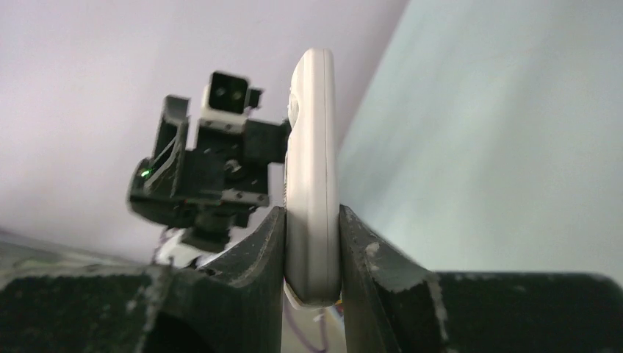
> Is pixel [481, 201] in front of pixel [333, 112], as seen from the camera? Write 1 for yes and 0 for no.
0
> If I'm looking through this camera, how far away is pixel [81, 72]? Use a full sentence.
The depth at pixel [81, 72] is 60.7 cm.
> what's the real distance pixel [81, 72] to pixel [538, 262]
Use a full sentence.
Taking depth into account, pixel [81, 72] and pixel [538, 262] are 78.7 cm apart.
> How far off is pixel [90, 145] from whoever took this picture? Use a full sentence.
The depth at pixel [90, 145] is 64.0 cm.
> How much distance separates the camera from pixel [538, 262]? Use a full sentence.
Pixel [538, 262] is at a depth of 29.8 cm.
